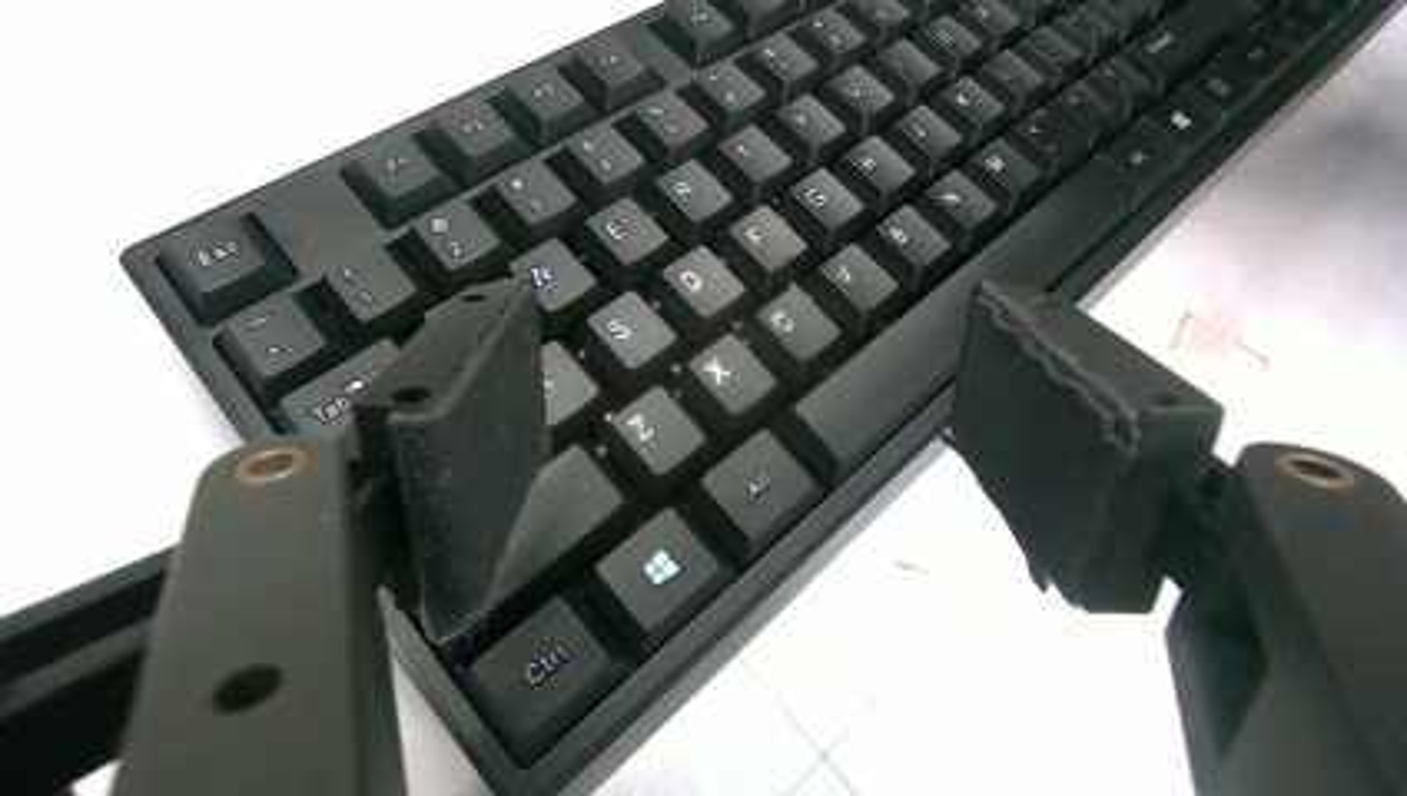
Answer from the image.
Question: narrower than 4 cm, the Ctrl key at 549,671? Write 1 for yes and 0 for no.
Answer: 1

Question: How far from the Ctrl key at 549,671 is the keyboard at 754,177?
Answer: It's about 10.9 cm.

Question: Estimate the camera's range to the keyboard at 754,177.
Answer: Depth: 16.0 cm.

